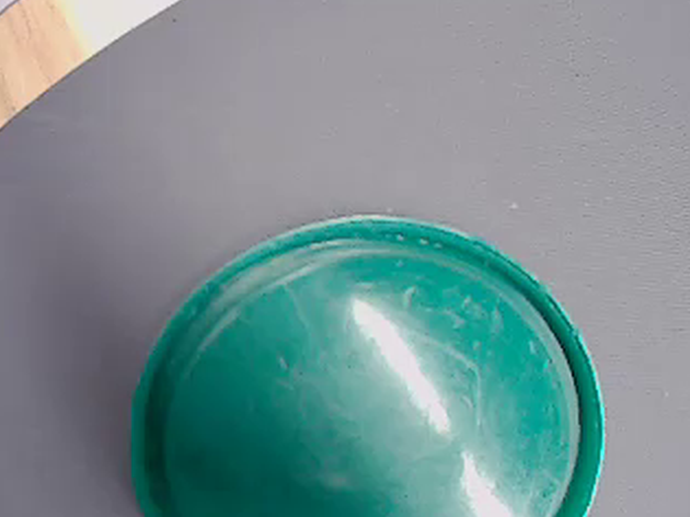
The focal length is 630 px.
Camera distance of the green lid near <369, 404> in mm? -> Approximately 105 millimeters
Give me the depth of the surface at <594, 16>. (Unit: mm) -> Approximately 122 millimeters
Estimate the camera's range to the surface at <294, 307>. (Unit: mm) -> Approximately 106 millimeters
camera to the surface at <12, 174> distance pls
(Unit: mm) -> Approximately 109 millimeters
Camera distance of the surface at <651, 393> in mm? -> Approximately 113 millimeters
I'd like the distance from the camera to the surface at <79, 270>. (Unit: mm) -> Approximately 108 millimeters
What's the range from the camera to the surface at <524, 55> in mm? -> Approximately 119 millimeters
